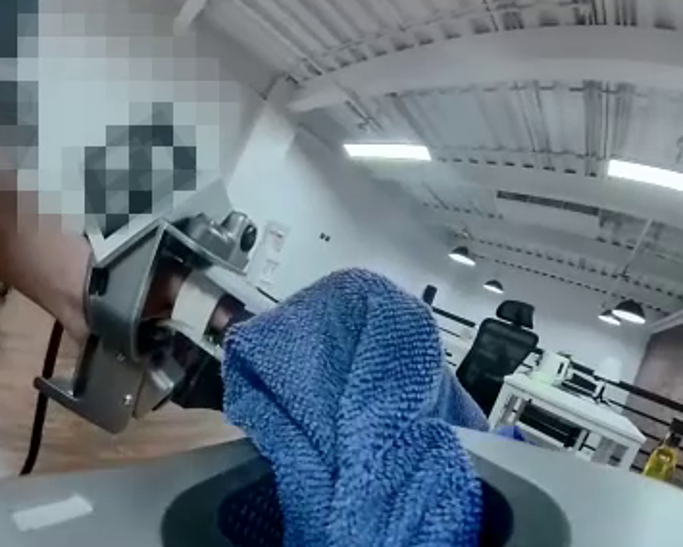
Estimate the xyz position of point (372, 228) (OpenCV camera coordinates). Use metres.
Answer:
(0.558, -0.835, 5.260)

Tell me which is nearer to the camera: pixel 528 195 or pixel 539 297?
pixel 528 195

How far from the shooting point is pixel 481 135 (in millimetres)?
2886

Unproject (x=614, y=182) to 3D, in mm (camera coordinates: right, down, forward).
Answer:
(2831, -991, 2203)

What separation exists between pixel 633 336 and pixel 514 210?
306.0 cm

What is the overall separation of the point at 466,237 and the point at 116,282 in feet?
18.580

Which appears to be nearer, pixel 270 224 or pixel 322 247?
pixel 270 224

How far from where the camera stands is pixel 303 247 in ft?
14.625

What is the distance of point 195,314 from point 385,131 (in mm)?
4209

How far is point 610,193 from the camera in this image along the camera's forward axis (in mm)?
2248

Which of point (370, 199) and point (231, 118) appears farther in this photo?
point (370, 199)

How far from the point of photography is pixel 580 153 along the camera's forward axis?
2.241m

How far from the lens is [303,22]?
2256 millimetres

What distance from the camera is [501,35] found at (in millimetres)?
1509

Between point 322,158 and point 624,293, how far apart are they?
543.3cm

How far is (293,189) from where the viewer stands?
403.7cm

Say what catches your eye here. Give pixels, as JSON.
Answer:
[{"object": "blue cloth", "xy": [347, 451]}]

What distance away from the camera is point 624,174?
1.453 metres
